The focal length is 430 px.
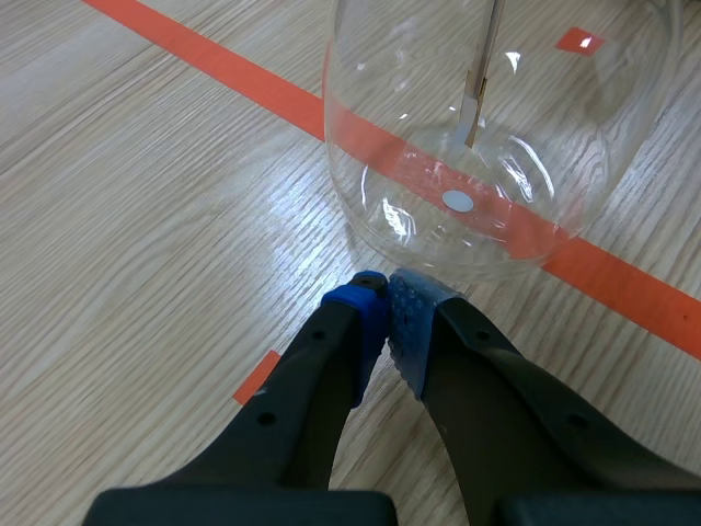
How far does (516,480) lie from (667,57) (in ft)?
0.721

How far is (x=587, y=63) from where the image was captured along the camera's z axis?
0.202 m

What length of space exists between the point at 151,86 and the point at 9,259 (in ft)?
0.355

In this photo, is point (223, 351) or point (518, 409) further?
point (223, 351)

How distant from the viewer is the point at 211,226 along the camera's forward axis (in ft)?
0.576

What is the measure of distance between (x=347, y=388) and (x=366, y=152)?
11.5 cm

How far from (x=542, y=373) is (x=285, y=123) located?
0.164 m

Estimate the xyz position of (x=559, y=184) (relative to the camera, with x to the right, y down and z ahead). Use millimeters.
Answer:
(81, -35, 170)

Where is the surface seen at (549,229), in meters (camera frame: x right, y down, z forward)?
(0.073, -0.016, 0.160)

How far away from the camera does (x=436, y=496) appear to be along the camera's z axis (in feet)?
0.404

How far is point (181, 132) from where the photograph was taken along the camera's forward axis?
203 millimetres

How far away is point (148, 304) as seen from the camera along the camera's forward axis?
161 mm

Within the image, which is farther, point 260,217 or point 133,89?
point 133,89

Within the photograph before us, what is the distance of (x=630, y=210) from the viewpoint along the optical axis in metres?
0.162

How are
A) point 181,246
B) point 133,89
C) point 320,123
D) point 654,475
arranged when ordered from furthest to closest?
point 133,89 → point 320,123 → point 181,246 → point 654,475

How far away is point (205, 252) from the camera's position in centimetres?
17.0

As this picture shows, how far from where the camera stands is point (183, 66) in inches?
8.93
